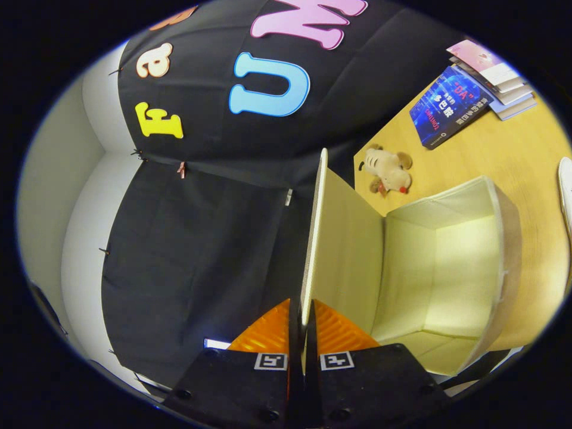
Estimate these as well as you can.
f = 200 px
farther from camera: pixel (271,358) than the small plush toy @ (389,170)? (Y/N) N
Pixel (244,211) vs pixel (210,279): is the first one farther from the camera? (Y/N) Y
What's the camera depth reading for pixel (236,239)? 40.0 in
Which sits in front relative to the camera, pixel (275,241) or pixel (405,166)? pixel (405,166)
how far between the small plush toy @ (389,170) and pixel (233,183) 35.3 in
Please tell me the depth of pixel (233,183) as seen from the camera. 45.0 in
